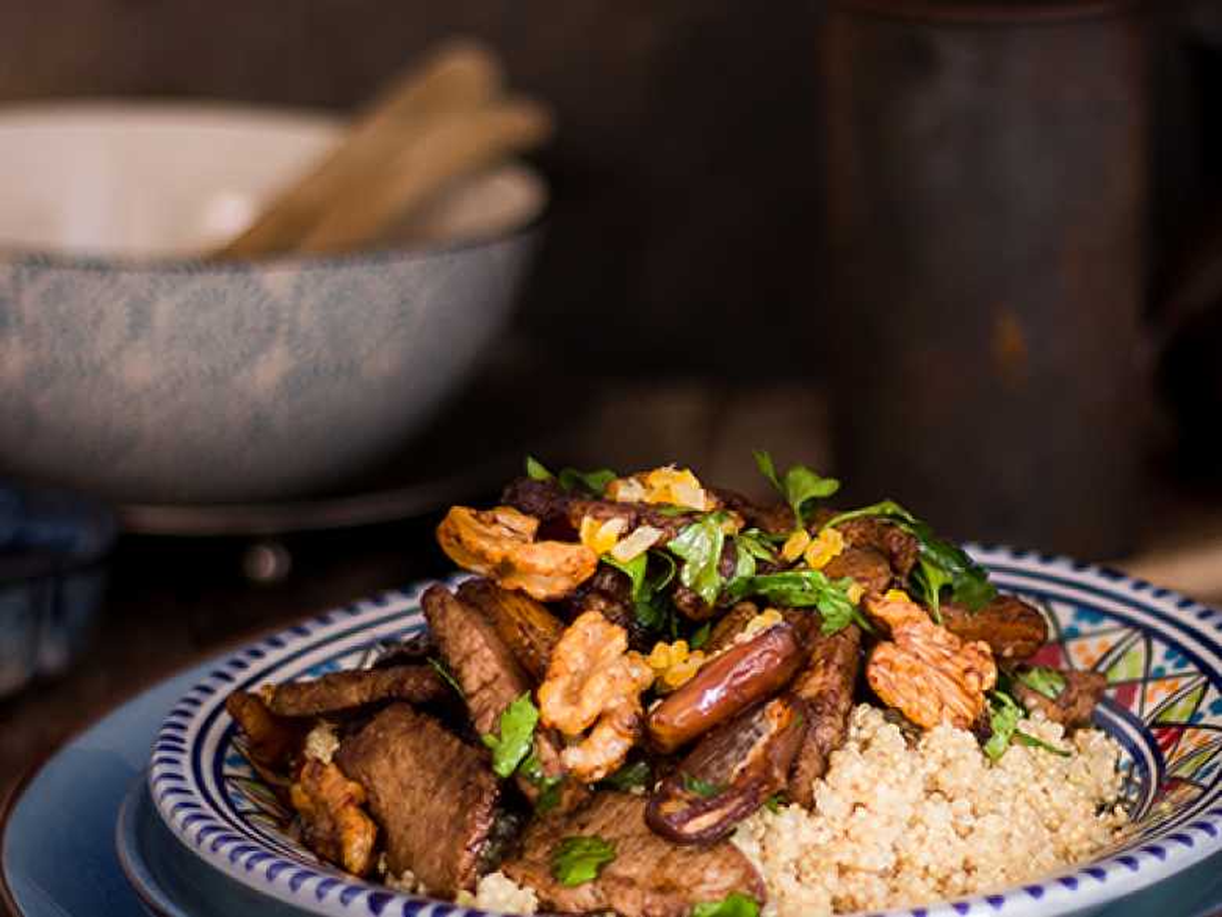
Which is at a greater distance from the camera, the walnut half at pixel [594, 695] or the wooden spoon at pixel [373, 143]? The wooden spoon, by depth.
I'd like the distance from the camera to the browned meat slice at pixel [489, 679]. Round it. Estimated at 26 in.
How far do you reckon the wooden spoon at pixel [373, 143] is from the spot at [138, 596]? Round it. Around 7 in.
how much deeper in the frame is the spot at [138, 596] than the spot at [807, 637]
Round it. The gap is 12 in.
